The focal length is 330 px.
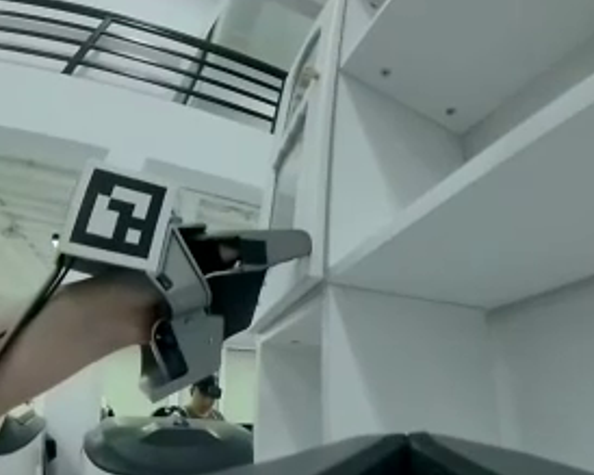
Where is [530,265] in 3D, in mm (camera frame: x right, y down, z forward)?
(207, 22, 241)

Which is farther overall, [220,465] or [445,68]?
[220,465]

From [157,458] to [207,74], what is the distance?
2.705 meters

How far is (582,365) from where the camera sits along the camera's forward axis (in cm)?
24.0

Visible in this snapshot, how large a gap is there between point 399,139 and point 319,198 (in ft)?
0.584

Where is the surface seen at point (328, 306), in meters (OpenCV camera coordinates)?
(0.028, 0.065, 0.304)

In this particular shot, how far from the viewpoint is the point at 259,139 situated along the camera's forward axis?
7.217 feet

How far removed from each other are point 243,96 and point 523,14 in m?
2.547

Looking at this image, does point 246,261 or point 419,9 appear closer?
point 246,261

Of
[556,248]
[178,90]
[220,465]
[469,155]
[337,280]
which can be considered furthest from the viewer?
[178,90]

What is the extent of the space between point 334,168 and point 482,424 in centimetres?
34.4

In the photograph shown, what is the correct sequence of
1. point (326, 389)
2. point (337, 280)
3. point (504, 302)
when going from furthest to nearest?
point (504, 302), point (337, 280), point (326, 389)

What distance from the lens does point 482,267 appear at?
0.830 ft

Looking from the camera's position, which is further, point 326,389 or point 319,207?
point 319,207

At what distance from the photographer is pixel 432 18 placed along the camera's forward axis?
35.3 centimetres

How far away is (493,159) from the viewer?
0.476 ft

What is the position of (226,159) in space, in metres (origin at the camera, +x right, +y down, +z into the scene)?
(-0.436, -0.472, 2.057)

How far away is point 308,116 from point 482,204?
1.112 ft

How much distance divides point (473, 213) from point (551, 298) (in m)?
0.231

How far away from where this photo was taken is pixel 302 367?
0.526 m

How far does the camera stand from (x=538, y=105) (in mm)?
364

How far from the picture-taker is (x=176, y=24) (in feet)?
9.760

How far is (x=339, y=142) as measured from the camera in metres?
0.395
